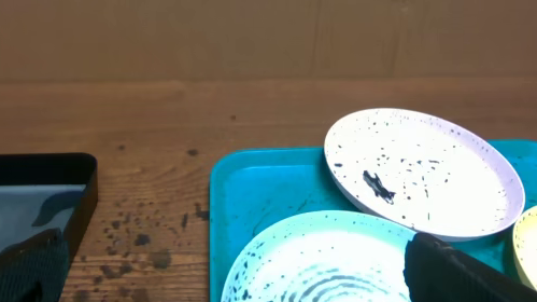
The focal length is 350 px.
Q1. Suppose the white plate at (454, 182) gets bumped rightward in the photo. Does that move it toward the centre?
A1. no

Q2. From which side should air be blown at the white plate at (454, 182) to move it toward the photo's middle, left or right?
A2. right

